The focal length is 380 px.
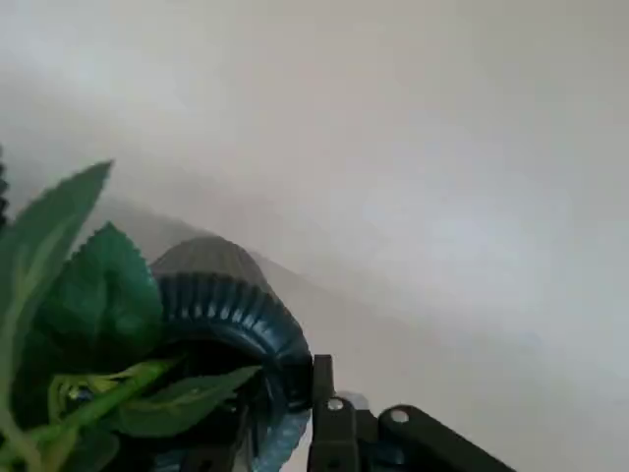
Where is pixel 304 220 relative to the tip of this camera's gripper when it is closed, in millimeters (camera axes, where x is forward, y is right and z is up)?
(190, -2, 70)

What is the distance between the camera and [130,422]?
101mm

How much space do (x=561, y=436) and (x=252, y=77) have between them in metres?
0.46

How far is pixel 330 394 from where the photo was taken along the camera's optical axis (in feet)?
0.39

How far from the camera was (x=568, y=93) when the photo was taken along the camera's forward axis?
354mm

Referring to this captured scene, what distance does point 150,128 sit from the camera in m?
0.33

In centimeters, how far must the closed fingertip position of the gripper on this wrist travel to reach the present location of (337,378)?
22.1

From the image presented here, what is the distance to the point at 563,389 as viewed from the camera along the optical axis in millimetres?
378

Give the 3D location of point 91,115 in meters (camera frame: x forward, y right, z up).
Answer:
(0.326, -0.193, 0.106)

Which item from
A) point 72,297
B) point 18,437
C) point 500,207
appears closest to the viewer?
point 18,437

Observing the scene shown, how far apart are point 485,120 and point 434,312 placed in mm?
185

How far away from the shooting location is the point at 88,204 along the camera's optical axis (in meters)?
0.10

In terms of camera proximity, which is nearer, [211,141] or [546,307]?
[211,141]

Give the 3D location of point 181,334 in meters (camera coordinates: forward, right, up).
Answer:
(0.129, -0.046, -0.033)

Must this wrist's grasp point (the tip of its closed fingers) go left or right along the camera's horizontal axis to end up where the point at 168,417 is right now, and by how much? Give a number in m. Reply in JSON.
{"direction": "left", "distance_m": 0.032}

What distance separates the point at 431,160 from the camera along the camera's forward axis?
350mm

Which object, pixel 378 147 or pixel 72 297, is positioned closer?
pixel 72 297

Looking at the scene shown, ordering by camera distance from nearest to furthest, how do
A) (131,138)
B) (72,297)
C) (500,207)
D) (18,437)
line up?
(18,437), (72,297), (131,138), (500,207)

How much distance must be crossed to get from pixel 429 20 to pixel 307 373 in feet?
1.09

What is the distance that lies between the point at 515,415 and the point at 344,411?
14.00 inches

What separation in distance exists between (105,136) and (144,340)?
0.27 meters

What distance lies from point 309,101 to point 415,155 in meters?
0.11

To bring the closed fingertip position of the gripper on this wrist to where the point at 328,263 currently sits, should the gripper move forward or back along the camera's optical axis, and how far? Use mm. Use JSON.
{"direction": "forward", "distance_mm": 195}

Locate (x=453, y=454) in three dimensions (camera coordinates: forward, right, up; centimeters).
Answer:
(8.7, 3.2, -5.0)

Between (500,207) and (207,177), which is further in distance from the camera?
(500,207)

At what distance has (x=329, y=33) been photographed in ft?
1.10

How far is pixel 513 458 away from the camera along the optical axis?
0.38 m
